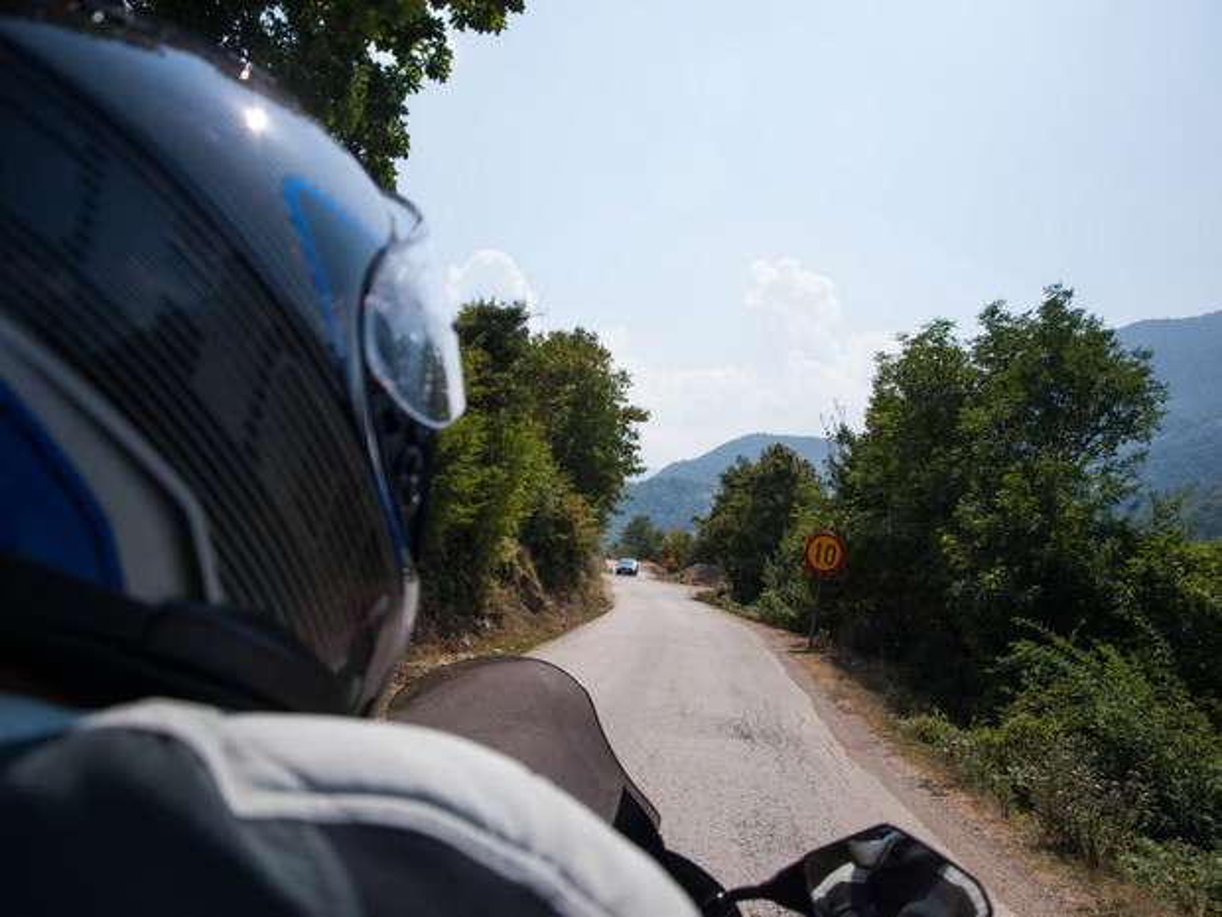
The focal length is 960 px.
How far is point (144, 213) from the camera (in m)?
0.93
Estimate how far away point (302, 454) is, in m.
0.94
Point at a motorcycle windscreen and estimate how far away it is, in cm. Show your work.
Pixel: (529, 728)
Edge pixels: (430, 673), (659, 817)
Size in the image = sqrt((659 - 430)**2 + (817 - 673)**2) = 271 px
True size ~ 33.0 cm
Depth = focal length * true size / size in the image = 960 * 33.0 / 271 = 116.9 cm
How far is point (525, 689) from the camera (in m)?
1.19
